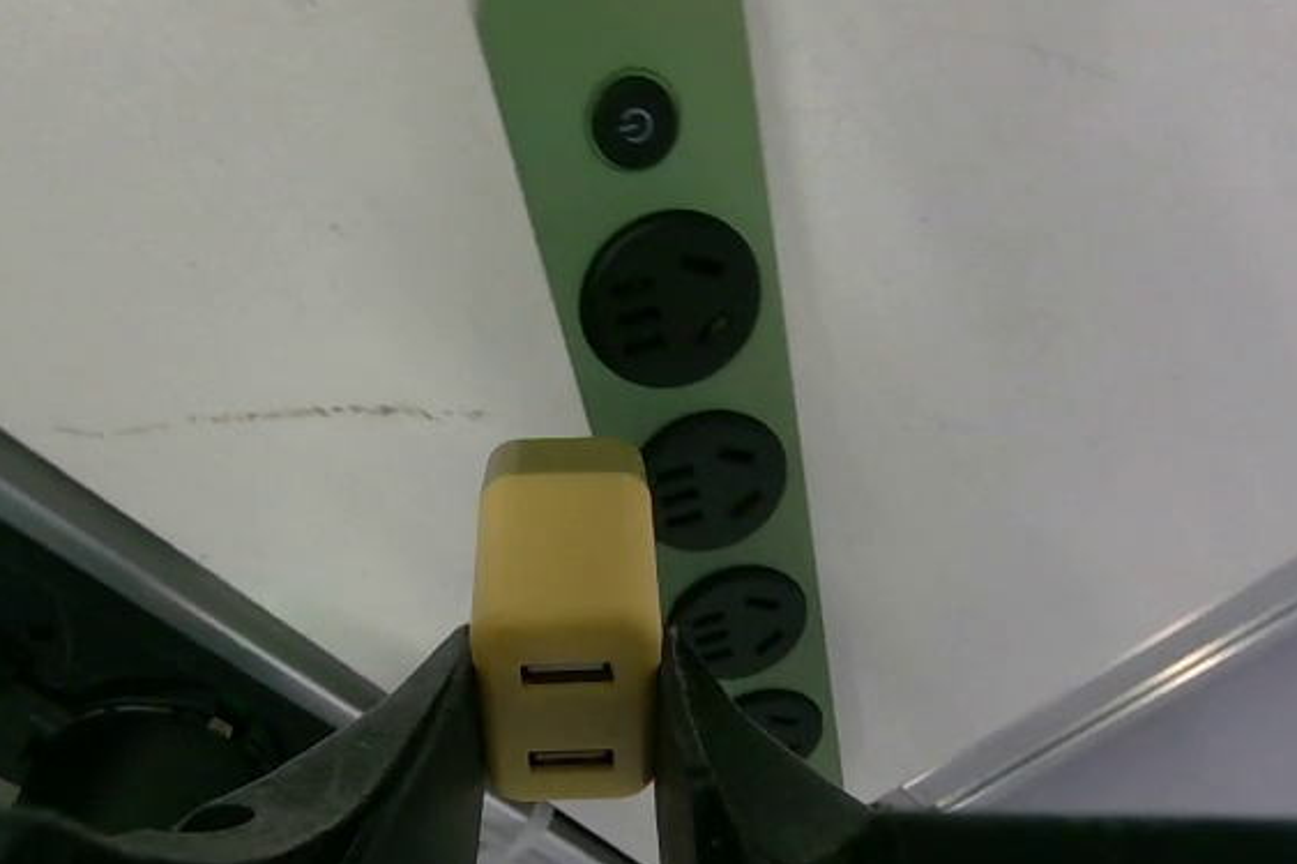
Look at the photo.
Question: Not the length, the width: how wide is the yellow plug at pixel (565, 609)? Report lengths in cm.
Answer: 2.6

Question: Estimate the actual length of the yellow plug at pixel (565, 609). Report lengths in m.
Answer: 0.056

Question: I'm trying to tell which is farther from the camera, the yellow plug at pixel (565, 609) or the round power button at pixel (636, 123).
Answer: round power button

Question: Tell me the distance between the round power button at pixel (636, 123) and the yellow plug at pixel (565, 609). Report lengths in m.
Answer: 0.094

